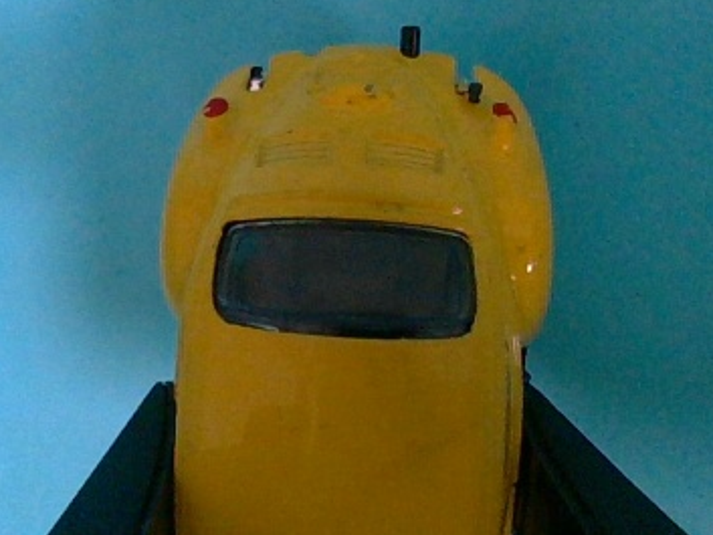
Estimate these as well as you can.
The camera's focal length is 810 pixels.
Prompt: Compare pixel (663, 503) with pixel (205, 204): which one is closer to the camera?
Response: pixel (205, 204)

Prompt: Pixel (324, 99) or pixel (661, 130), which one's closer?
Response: pixel (324, 99)

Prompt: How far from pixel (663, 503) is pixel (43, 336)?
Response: 9.9 cm

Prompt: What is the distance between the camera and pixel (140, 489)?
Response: 7.7 cm

